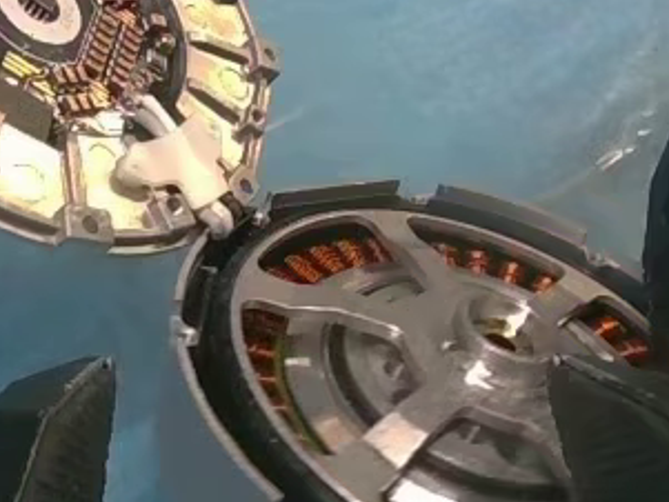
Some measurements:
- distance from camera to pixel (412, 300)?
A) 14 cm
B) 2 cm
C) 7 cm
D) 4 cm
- A) 14 cm
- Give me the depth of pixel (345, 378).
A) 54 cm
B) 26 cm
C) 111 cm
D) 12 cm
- D) 12 cm
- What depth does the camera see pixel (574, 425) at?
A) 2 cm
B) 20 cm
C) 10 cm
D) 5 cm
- C) 10 cm
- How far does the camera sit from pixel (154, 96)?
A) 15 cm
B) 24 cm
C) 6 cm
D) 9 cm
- A) 15 cm
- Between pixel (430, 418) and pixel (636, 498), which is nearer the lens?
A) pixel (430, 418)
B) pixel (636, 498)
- B) pixel (636, 498)
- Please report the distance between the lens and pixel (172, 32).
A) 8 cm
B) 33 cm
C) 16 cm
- C) 16 cm
